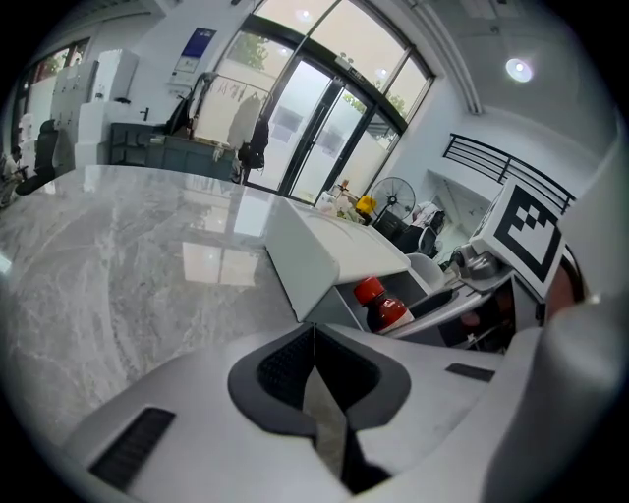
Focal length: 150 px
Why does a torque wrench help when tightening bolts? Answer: It lets you tighten a bolt to a set torque, so it is neither too loose nor overtightened.
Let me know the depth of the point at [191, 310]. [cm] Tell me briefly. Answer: Maybe 10.5 centimetres.
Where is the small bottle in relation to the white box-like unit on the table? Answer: The bottle is in the open drawer-like compartment of the white unit.
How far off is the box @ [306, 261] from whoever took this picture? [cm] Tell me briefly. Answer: The depth is 14.8 centimetres.
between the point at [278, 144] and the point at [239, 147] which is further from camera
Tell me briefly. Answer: The point at [278, 144] is further away.
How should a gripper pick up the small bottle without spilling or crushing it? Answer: Grip its sides gently, keeping it upright
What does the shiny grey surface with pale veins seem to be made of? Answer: Marble or a marble-look material
